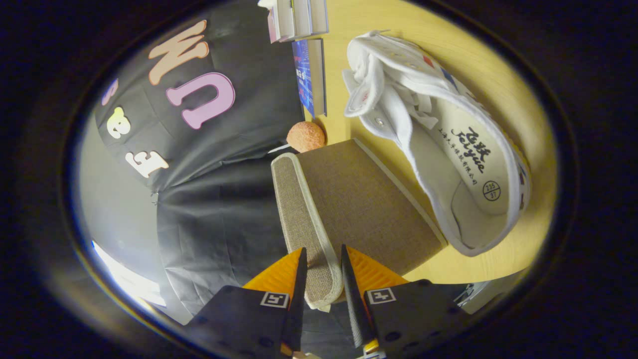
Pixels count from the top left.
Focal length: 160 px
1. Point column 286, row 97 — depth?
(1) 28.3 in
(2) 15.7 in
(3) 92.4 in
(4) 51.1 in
1
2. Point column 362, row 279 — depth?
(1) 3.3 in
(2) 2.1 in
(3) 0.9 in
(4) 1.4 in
1
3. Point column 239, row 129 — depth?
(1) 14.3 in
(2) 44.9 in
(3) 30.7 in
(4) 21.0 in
3
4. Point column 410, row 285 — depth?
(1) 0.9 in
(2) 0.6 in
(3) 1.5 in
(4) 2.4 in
4
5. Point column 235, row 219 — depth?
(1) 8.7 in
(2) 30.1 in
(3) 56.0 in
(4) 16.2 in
2
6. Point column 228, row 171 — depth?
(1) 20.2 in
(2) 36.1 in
2
